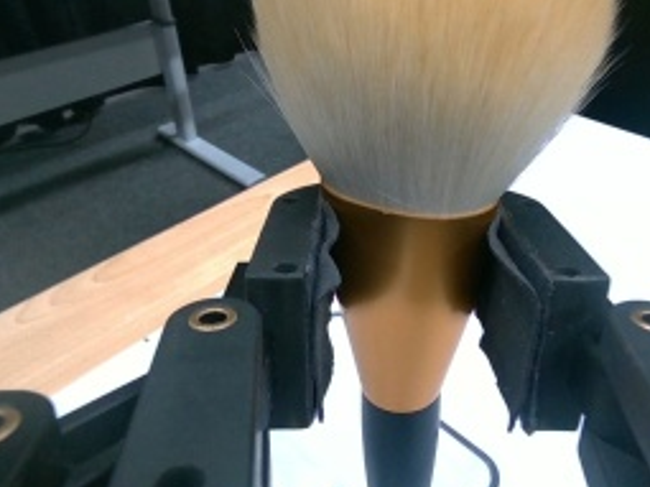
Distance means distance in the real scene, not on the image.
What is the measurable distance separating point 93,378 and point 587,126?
1.376ft

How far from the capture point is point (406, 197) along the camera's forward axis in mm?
89

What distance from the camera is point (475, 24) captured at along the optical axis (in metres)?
0.07

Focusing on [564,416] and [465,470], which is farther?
[465,470]

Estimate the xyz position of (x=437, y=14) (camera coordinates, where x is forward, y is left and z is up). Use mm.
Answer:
(71, -15, 30)

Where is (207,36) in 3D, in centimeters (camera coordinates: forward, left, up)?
(224.4, 46.0, 82.0)

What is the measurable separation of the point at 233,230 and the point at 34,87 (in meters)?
1.34

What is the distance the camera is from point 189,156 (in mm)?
1796

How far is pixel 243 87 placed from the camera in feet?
7.41

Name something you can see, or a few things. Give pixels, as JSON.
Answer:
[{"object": "thin black handle", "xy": [401, 472]}]

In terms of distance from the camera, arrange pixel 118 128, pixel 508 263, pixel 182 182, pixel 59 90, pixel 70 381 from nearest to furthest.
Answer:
pixel 508 263, pixel 70 381, pixel 59 90, pixel 182 182, pixel 118 128

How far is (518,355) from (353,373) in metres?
0.19

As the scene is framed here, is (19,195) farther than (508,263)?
Yes

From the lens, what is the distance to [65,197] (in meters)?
1.62

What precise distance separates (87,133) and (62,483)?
2066mm

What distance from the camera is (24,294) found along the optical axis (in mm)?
1304

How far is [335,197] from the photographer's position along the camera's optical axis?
9.9cm

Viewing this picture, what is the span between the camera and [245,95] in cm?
219.6
